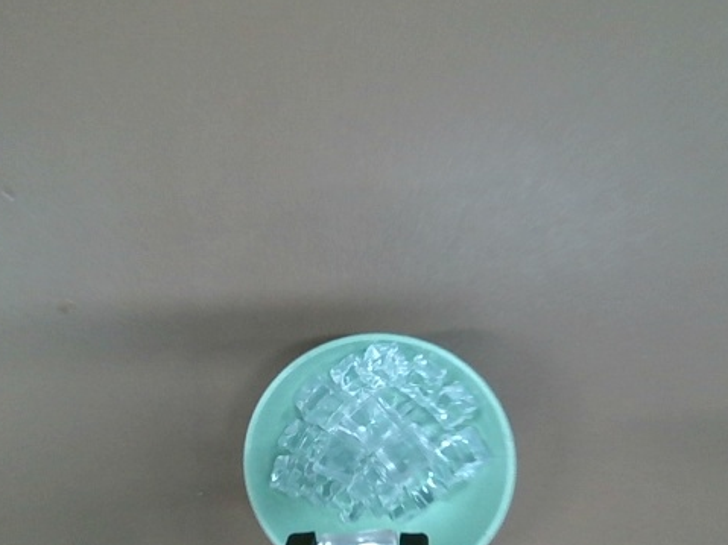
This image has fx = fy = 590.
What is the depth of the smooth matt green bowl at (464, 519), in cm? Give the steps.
Physical size: about 13.0 cm
Edges: (252, 423), (515, 479)
Apparent size = sqrt((515 - 252)^2 + (479 - 423)^2) = 269 px
Depth = focal length * physical size / apparent size = 590 * 13.0 / 269 = 28.5 cm
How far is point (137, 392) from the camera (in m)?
0.341
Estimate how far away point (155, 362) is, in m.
0.338
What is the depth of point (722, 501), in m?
0.341
